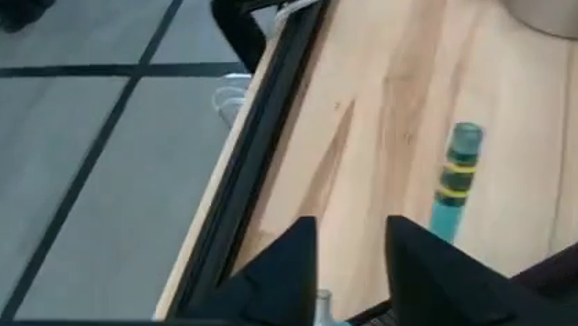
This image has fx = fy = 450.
how far is the spot at (35, 167) from the spot at (346, 274) in real life
[inches] Answer in JSON.
Answer:
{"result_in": 75.7}
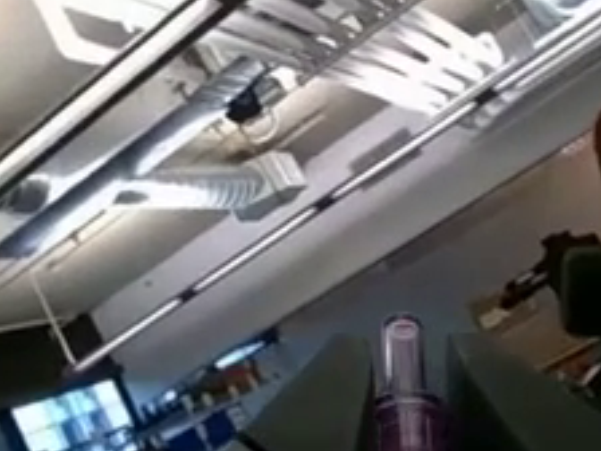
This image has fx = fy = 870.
how far is the spot at (4, 304) from the spot at (556, 25) in real life
[inches] Answer in JSON.
Answer:
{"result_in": 143.4}
